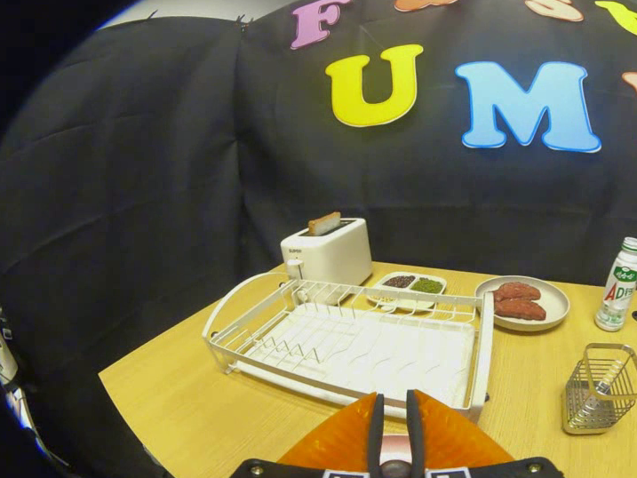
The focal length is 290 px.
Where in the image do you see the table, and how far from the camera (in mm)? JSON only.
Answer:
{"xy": [194, 409], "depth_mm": 345}

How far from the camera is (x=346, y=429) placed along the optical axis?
0.090 m

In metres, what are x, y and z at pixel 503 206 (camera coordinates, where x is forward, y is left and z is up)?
(0.609, -0.442, 0.107)

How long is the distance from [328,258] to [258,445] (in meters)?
0.415

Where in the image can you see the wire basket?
[602, 389]

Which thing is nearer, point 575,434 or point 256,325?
point 575,434

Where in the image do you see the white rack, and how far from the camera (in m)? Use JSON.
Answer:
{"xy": [354, 348], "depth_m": 0.437}

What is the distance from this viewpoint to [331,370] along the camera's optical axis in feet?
1.295

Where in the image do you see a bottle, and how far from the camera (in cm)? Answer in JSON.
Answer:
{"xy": [617, 285], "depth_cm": 28.4}

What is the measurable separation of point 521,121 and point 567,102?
146mm

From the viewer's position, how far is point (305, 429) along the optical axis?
0.939 ft

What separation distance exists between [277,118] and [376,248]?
0.629 metres

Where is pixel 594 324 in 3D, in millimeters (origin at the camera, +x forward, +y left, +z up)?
(336, -506, -170)

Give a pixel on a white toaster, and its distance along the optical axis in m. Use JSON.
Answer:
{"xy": [328, 255], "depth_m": 0.588}

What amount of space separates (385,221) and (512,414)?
0.663 metres

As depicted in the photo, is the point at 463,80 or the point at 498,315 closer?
the point at 498,315

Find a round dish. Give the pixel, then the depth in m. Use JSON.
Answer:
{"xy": [551, 305], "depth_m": 0.431}

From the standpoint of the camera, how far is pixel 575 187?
1.569 ft

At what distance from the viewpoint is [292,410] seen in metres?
0.327

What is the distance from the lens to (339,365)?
0.401 m

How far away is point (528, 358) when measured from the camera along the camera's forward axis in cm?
32.1

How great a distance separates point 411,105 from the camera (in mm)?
687

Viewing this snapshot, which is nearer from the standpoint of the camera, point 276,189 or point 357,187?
point 357,187
